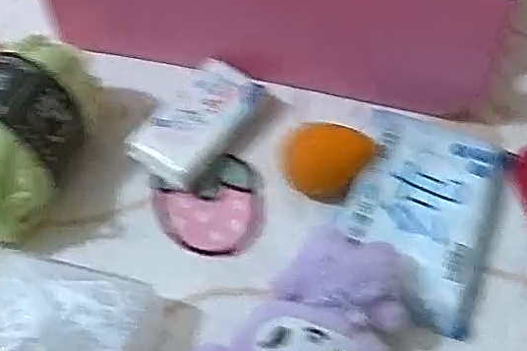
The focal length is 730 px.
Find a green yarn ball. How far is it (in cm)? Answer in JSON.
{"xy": [3, 141], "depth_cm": 37.1}
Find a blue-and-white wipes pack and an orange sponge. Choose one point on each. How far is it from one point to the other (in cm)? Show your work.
Blue-and-white wipes pack: at (424, 209), depth ≈ 39.6 cm
Orange sponge: at (326, 155), depth ≈ 39.6 cm
Offset across the image ≈ 6.1 cm
Depth offset = 39.6 − 39.6 = 0.0 cm
Total distance = √(offset across the image² + depth offset²) = √(6.1² + 0.0²) = 6.1 cm
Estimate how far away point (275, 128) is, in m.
0.447
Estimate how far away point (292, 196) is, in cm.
42.0
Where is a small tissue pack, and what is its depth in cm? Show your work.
Location: (198, 128)
Edge pixels: (149, 174), (245, 77)
Apparent size = √((245 − 149)² + (174 − 77)²) = 136 px
True size ≈ 8.4 cm
Distance = focal length × true size / apparent size = 730 × 8.4 / 136 = 45.1 cm
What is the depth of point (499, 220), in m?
0.409
